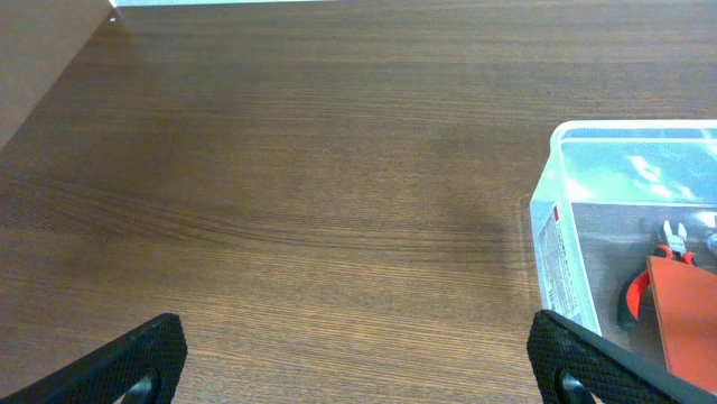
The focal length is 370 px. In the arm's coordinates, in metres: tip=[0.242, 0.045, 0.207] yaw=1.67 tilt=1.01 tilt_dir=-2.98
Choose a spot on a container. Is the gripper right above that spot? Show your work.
Container: pixel (629, 178)
Spot straight below the gripper: (387, 393)
Offset right in the picture ≈ 0.217 m
Offset up in the picture ≈ 0.160 m
Picture right, in the arm's axes = (cos(yaw), sin(yaw)) = (cos(1.67), sin(1.67)) = (-0.099, 0.995)
Picture up, in the arm's axes = (-sin(yaw), cos(yaw)) = (-0.995, -0.099)
Move = offset right · picture right + offset up · picture up = 0.217 · (-0.099, 0.995) + 0.160 · (-0.995, -0.099) = (-0.181, 0.200) m
New position = tip + move = (0.242, 0.045) + (-0.181, 0.200) = (0.061, 0.245) m
Length of the move = √((-0.181)² + 0.200²) = 0.270 m
Lined up (within 0.02 m)? 0.270 ≥ 0.02, so no
